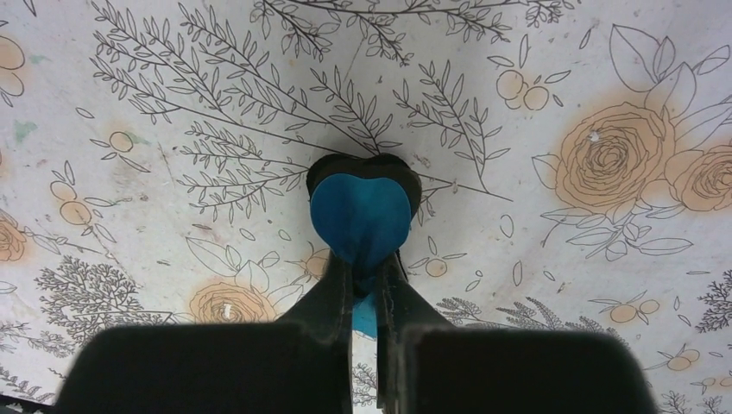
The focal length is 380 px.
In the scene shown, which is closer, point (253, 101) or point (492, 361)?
point (492, 361)

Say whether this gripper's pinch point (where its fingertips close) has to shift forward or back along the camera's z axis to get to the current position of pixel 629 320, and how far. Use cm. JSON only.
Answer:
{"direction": "forward", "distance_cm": 2.0}

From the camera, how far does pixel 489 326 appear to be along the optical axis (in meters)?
0.177

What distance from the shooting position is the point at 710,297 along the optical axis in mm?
161

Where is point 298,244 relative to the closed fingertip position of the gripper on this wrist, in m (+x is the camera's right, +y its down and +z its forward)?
(-0.029, -0.004, 0.007)

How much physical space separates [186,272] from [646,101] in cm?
19.0

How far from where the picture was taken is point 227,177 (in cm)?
14.3

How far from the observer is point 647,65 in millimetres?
120

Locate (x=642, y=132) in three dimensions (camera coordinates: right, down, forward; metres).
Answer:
(0.096, -0.028, 0.130)

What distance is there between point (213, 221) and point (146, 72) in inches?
2.31

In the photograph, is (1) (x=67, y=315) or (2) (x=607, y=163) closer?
(2) (x=607, y=163)

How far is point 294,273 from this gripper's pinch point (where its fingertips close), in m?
0.036

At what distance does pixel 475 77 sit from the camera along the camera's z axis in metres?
0.123

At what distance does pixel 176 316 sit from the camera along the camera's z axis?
0.177 meters

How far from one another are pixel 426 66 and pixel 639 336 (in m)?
0.160

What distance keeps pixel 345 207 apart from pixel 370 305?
0.031m

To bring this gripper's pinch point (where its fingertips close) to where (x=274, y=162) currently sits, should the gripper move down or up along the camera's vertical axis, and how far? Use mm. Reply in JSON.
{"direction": "up", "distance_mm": 36}

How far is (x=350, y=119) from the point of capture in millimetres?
131

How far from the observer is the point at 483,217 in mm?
147

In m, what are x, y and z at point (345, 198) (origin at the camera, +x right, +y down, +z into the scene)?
(-0.007, -0.004, 0.113)

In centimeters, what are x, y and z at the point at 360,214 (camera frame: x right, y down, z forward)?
(-0.3, 0.1, 11.3)

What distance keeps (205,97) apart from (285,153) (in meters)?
0.033

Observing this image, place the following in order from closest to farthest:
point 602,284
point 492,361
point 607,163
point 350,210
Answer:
point 492,361 → point 350,210 → point 607,163 → point 602,284

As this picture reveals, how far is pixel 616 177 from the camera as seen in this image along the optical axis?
0.138 meters

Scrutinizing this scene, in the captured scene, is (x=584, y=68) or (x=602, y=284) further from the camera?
(x=602, y=284)

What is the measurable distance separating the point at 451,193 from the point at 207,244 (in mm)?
103

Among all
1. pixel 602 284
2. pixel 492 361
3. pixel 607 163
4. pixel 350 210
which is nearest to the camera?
pixel 492 361
